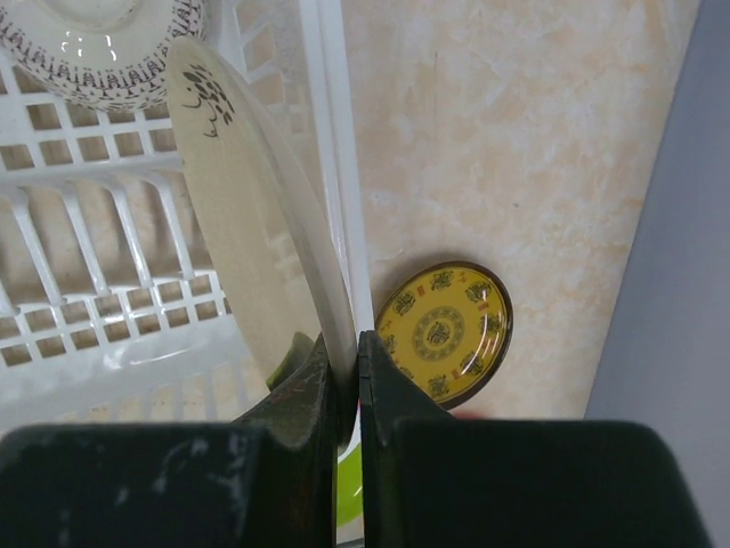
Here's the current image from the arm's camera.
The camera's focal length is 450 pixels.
the surface at <560, 243> depth from viewpoint: 45 centimetres
the surface at <108, 95> depth (from camera): 24 centimetres
the surface at <92, 26> z distance from camera: 21 centimetres
the surface at <637, 227> camera depth: 49 centimetres
nearer item, the surface at <270, 267> vs the surface at <580, 276>: The surface at <270, 267>
